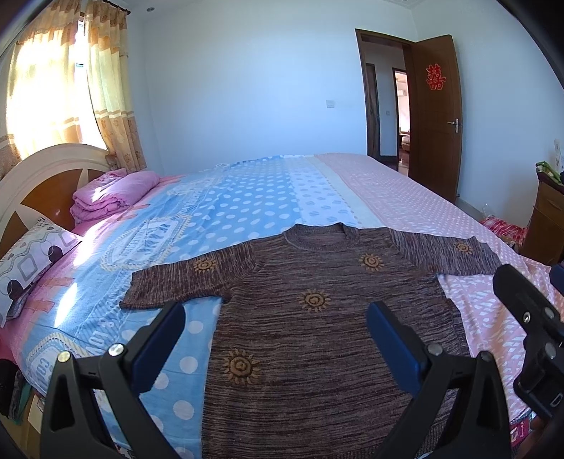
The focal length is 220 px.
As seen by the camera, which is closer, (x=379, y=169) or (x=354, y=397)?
(x=354, y=397)

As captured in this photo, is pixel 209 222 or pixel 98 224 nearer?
pixel 209 222

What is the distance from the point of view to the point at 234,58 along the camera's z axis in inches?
71.00

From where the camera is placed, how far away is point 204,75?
6.109ft

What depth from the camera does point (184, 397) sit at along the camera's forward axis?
8.24 inches

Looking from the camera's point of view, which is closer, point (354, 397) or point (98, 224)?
point (354, 397)

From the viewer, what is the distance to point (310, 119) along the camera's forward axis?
2.194m

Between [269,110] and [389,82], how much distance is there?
9.812 ft

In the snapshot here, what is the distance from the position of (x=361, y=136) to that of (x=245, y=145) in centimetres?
134.5

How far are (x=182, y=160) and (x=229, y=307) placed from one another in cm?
239.9

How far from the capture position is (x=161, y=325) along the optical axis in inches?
3.06

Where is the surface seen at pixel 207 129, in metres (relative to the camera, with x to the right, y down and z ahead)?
(-0.823, -1.122, 2.159)

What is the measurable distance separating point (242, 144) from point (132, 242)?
6.352 ft

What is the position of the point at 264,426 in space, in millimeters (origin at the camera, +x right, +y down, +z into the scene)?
(-18, 234, 181)

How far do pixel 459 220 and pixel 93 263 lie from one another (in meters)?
1.188

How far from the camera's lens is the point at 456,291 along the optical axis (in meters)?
0.303

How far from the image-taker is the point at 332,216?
0.621m

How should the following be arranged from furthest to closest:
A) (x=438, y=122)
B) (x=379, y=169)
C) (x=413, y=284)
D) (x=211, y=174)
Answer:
(x=438, y=122) → (x=211, y=174) → (x=379, y=169) → (x=413, y=284)

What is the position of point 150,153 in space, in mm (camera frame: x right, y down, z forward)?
(-1406, -843, 1937)

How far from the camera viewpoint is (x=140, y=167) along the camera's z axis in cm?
168.8

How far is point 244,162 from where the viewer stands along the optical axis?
1.519 m

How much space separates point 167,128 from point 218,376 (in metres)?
2.611

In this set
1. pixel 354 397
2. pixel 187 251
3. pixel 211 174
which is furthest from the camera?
pixel 211 174
